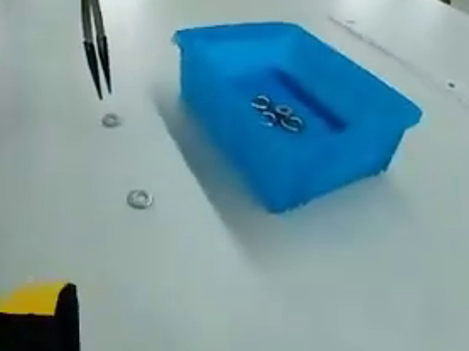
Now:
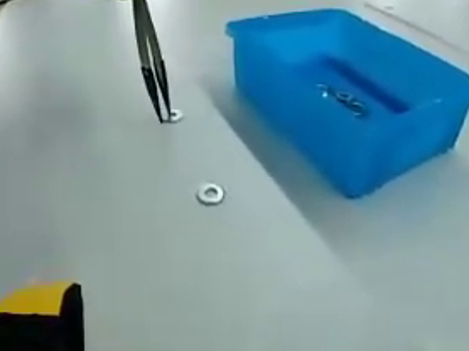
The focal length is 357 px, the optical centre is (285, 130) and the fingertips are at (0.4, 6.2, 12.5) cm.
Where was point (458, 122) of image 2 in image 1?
[392, 145]
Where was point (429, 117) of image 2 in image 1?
[364, 138]
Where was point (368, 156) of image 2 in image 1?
[297, 172]
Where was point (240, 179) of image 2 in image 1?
[171, 186]
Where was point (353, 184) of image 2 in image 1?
[278, 199]
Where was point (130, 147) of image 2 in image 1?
[71, 146]
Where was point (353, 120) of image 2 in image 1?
[287, 135]
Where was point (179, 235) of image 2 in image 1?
[108, 237]
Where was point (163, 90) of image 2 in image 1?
[105, 69]
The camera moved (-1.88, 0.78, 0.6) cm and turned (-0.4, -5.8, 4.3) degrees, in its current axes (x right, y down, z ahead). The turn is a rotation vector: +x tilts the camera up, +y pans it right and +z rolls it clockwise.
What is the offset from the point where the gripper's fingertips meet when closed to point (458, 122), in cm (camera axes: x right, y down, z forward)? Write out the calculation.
Same point in image 1: (392, 145)
Lens distortion: too large to triangulate
Estimated depth ≈ 22.0 cm
Right of the camera ≈ 11.6 cm
Down from the camera ≈ -0.5 cm
From the fingertips = (right, down, depth) - fingertips = (11.6, -0.5, 22.0) - (0.4, 6.2, 12.5) = (11.2, -6.7, 9.5) cm
Between the fingers? no
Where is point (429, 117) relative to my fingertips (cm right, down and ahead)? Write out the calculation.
Same point in image 1: (364, 138)
Lens distortion: too large to triangulate
Estimated depth ≈ 18.9 cm
Right of the camera ≈ 8.1 cm
Down from the camera ≈ -0.7 cm
From the fingertips = (right, down, depth) - fingertips = (8.1, -0.7, 18.9) - (0.4, 6.2, 12.5) = (7.7, -6.9, 6.4) cm
Between the fingers? no
